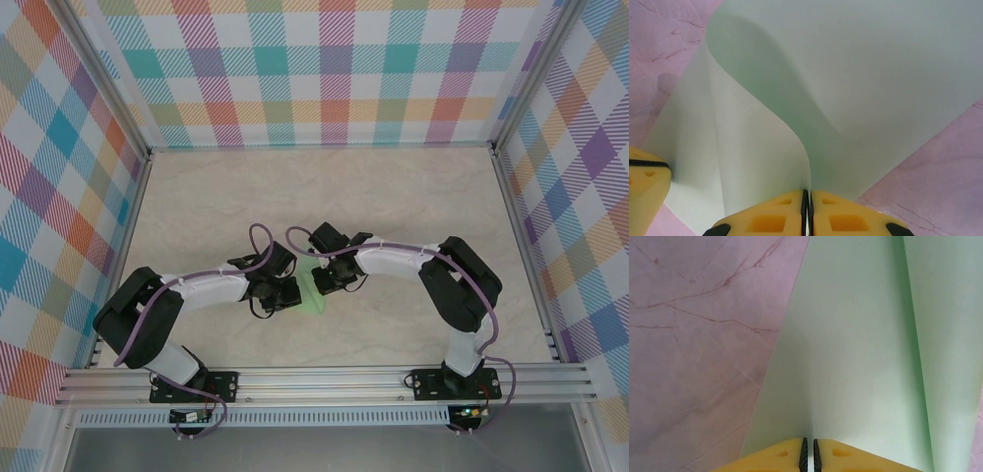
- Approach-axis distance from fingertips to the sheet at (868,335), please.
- 1.2 cm
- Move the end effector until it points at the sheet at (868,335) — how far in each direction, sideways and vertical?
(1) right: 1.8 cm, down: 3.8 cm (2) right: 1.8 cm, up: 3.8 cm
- (2) right: 1.8 cm, up: 3.8 cm
